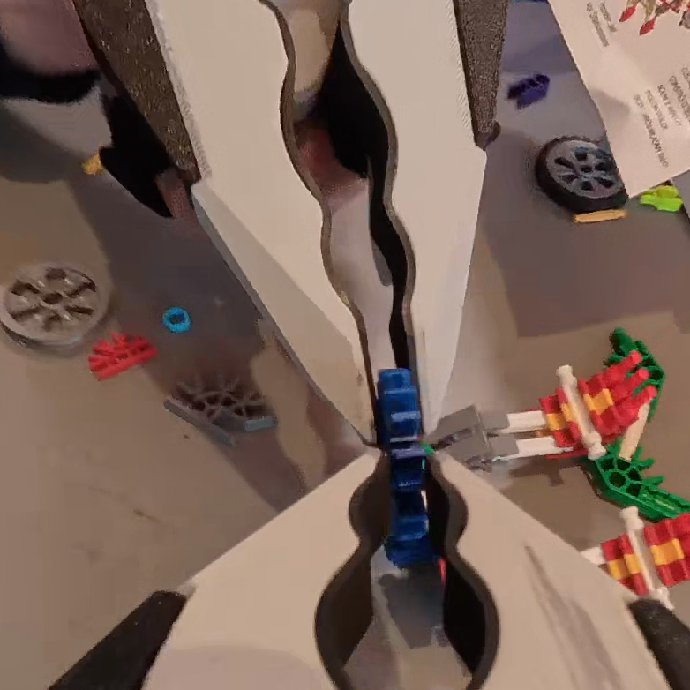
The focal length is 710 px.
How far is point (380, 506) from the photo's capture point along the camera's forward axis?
0.397 feet

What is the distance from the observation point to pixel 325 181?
22.5 centimetres

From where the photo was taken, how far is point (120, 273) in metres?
0.301

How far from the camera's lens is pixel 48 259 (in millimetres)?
303

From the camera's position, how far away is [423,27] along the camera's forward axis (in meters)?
0.177

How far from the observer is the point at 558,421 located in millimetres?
235

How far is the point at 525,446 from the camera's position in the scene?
9.07 inches

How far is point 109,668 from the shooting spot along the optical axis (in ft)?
0.263

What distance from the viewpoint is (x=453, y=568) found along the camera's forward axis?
10.1 centimetres
